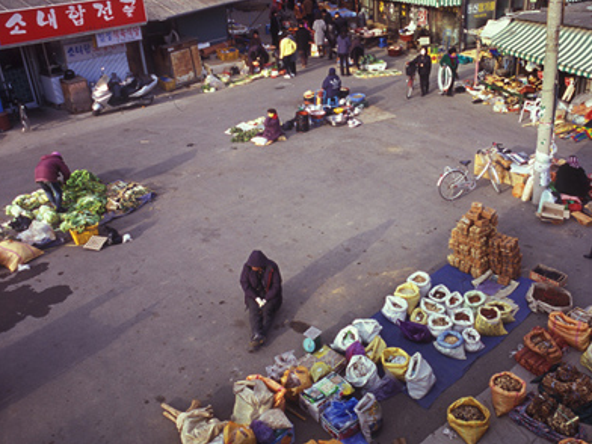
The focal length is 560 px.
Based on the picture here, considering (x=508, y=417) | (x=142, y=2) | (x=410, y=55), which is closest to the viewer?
(x=508, y=417)

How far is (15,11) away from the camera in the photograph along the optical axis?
62.3 feet

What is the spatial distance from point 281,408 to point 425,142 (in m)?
11.0

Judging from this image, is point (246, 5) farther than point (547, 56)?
Yes

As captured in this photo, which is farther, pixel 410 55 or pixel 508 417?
pixel 410 55

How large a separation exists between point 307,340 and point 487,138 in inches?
416

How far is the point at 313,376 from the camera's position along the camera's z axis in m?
8.47

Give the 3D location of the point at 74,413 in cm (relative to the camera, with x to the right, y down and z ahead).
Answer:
(-322, 279, 863)

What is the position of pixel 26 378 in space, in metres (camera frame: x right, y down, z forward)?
(-4.25, 2.47, 9.39)

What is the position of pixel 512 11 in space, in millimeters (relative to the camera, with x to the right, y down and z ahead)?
(10628, -10332, 26252)

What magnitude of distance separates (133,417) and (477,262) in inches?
254

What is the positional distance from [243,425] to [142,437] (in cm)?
145

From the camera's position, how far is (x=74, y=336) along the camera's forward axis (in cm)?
1022

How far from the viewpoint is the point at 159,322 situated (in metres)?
10.3

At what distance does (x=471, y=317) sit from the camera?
30.0 feet

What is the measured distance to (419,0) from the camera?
82.1 ft

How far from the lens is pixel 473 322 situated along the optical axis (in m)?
9.14

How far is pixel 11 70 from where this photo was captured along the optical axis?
862 inches

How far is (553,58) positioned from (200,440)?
404 inches

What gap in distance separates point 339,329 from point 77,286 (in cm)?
546

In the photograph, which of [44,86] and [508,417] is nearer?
[508,417]

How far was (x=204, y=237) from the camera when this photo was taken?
12.9 metres

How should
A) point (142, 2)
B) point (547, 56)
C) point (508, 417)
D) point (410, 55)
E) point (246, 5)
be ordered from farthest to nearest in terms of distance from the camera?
1. point (246, 5)
2. point (410, 55)
3. point (142, 2)
4. point (547, 56)
5. point (508, 417)
